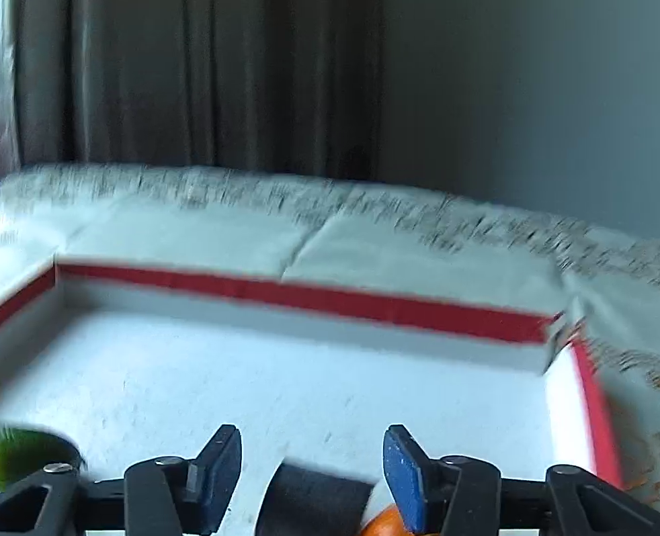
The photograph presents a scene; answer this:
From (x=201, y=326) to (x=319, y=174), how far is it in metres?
0.946

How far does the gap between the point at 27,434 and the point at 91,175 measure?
0.464 m

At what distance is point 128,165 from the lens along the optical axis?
763 mm

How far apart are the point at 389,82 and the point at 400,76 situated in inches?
1.44

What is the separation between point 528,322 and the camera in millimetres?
250

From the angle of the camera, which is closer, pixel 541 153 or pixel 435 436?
pixel 435 436

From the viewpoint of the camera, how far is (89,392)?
9.12 inches

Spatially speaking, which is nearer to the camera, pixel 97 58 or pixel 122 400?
pixel 122 400

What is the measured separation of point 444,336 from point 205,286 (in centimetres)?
13.6

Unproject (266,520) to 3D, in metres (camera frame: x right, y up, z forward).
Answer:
(-0.020, -0.080, 0.145)

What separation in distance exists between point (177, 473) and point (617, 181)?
1021 mm

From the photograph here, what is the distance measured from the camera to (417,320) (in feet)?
0.863

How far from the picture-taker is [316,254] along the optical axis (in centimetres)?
38.2

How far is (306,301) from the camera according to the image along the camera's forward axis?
0.897 ft

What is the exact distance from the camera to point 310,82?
1.082 meters

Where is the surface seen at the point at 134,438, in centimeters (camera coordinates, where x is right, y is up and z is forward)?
(-8.9, -7.6, 20.7)

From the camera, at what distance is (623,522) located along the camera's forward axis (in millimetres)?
67

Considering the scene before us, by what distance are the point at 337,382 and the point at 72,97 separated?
0.659m

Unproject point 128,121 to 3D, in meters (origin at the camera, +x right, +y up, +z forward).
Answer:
(-0.320, 0.241, 0.743)

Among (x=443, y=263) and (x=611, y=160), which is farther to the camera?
(x=611, y=160)

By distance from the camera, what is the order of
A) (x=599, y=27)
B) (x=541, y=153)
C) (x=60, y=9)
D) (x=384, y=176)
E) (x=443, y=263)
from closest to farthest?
(x=443, y=263)
(x=60, y=9)
(x=599, y=27)
(x=541, y=153)
(x=384, y=176)

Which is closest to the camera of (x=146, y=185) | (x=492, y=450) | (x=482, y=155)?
(x=492, y=450)

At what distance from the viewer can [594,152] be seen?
896 mm
